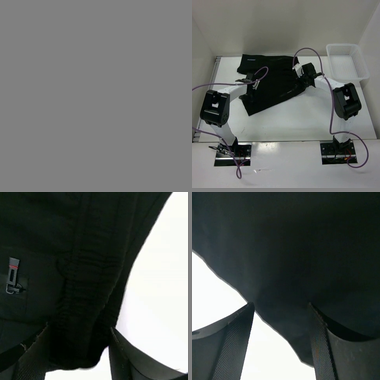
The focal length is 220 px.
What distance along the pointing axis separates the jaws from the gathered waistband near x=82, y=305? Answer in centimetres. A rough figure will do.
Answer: 2 cm
